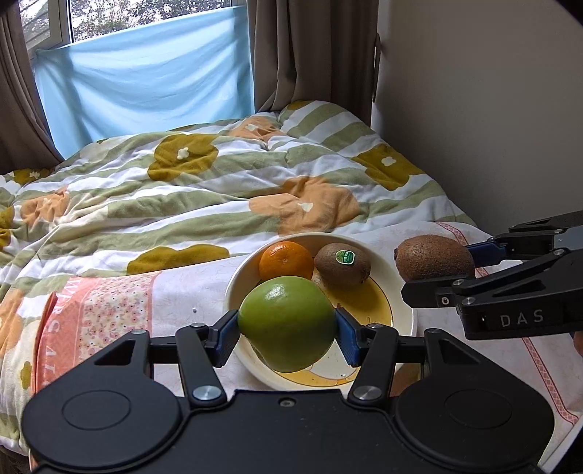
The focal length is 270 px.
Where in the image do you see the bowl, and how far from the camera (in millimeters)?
(233, 292), 278 millimeters

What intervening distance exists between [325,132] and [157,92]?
885 mm

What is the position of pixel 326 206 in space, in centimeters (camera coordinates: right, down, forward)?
(9.9, -12.1, 68.7)

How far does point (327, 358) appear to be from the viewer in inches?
10.07

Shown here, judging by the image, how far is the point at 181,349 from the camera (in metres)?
0.085

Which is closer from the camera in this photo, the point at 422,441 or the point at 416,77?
the point at 422,441

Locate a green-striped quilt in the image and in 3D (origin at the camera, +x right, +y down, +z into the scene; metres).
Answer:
[203, 197], at (-0.233, -0.157, 0.723)

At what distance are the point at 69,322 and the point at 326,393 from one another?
36.9 centimetres

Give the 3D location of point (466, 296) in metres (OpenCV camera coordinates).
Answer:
(0.091, 0.022, 0.115)

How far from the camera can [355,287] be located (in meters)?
0.304

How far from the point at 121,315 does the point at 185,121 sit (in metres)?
1.259

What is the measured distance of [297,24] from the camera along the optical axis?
2.640 feet

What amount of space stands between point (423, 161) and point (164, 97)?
128.5 centimetres

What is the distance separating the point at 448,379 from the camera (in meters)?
0.059

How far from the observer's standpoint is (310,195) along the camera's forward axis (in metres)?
0.730

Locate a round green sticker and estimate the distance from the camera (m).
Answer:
(345, 257), 0.295 m

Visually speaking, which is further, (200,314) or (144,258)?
(144,258)

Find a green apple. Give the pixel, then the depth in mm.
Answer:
(287, 323), 121 mm

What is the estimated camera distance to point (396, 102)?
1059mm

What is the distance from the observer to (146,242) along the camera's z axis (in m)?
0.634

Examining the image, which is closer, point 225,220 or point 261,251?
point 261,251
